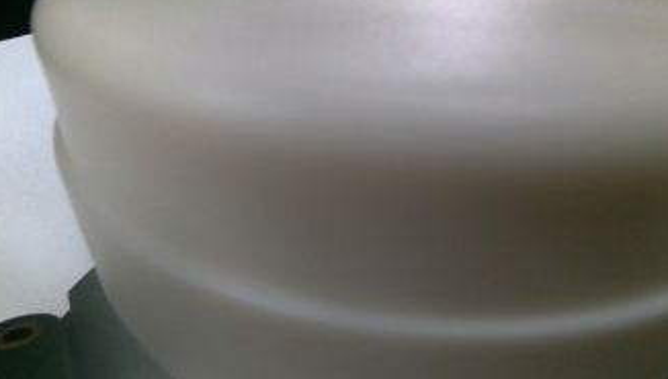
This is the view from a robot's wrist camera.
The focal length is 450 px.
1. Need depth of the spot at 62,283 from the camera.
16.2cm
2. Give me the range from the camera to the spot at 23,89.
28.8cm
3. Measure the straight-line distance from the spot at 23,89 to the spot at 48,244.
16.6cm
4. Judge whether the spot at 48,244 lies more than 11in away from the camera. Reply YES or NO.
NO
